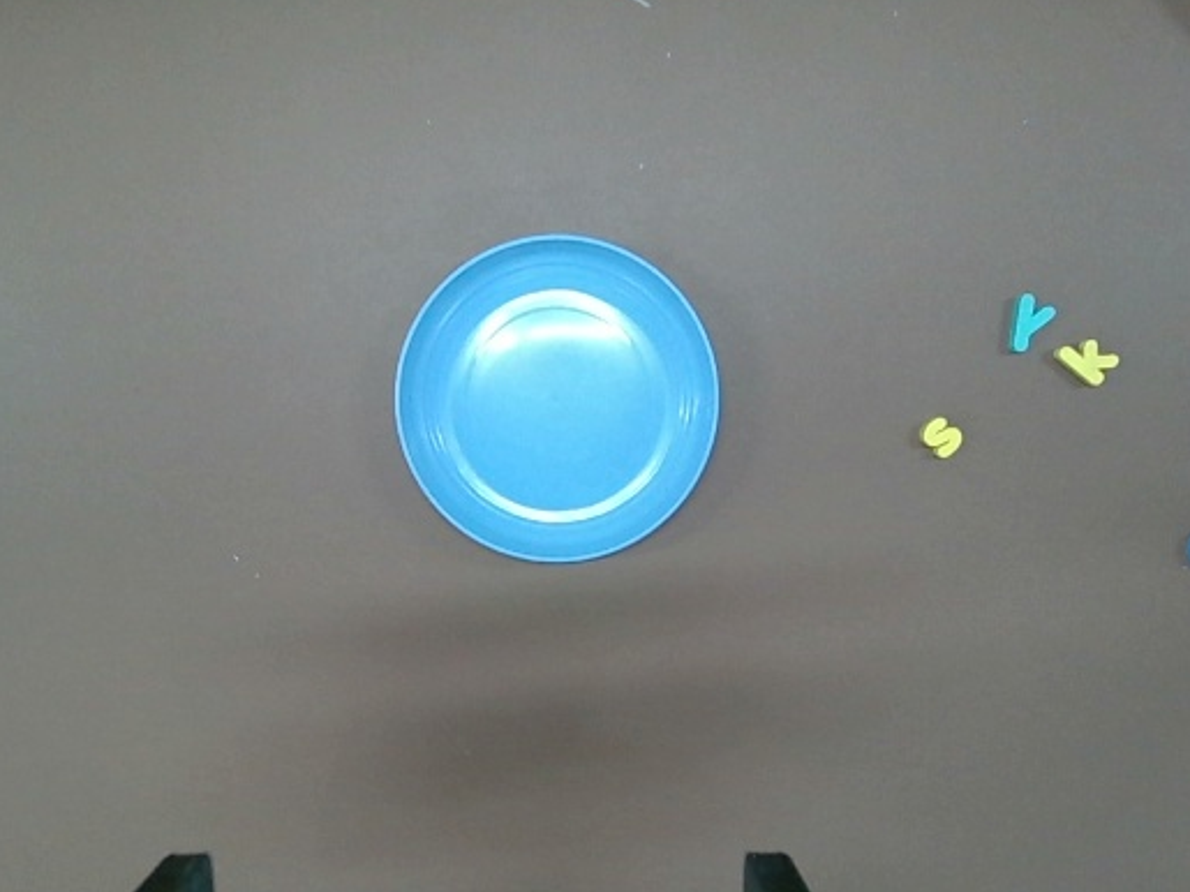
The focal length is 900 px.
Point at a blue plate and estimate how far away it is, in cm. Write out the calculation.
Pixel: (560, 363)
Edges: (558, 236), (558, 560)
Span in pixels = 560 − 236 = 324 px
Actual span ≈ 19.7 cm
Distance = focal length × actual span / span in pixels = 900 × 19.7 / 324 = 54.7 cm
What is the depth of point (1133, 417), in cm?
56.0
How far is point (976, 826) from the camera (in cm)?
60.4
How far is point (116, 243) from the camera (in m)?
0.561
